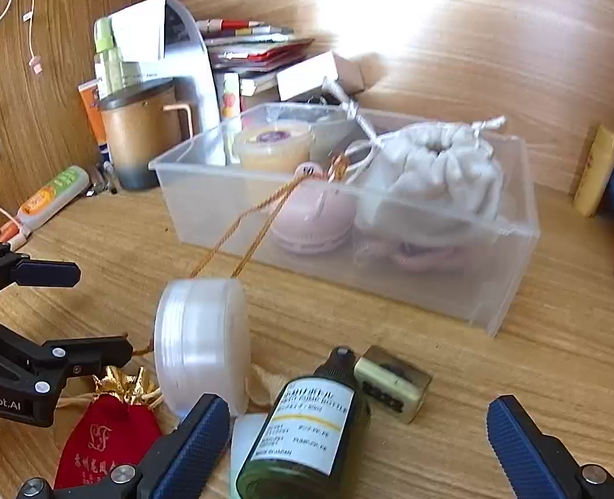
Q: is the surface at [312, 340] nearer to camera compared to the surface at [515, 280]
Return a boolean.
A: false
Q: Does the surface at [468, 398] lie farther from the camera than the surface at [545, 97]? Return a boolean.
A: false
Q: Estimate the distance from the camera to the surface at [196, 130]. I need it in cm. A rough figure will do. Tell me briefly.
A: Depth: 36 cm.
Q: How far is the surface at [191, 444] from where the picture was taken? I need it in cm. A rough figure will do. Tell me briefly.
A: 8 cm from the camera.
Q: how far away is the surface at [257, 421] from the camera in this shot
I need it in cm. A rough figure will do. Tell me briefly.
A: 15 cm.
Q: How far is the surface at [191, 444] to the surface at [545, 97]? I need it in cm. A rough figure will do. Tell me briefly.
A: Best guess: 42 cm.
